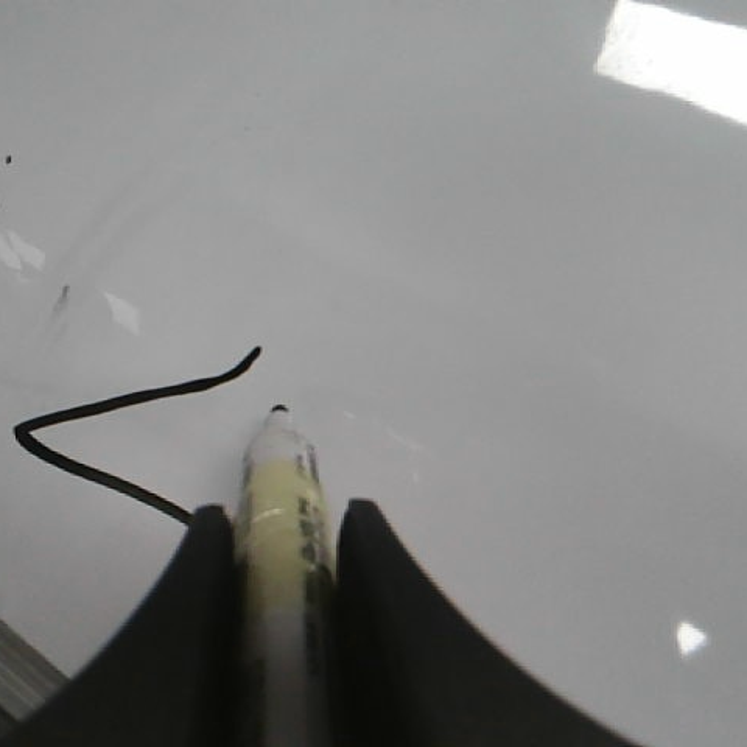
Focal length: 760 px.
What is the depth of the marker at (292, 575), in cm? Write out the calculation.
Real size ≈ 1.3 cm
Opposite edges: (242, 578), (334, 574)
Size in the image = sqrt((334 - 242)^2 + (578 - 574)^2) = 92 px
Depth = focal length * real size / size in the image = 760 * 1.3 / 92 = 10.7 cm
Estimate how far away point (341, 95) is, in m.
0.206
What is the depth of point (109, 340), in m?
0.222
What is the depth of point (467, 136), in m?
0.195
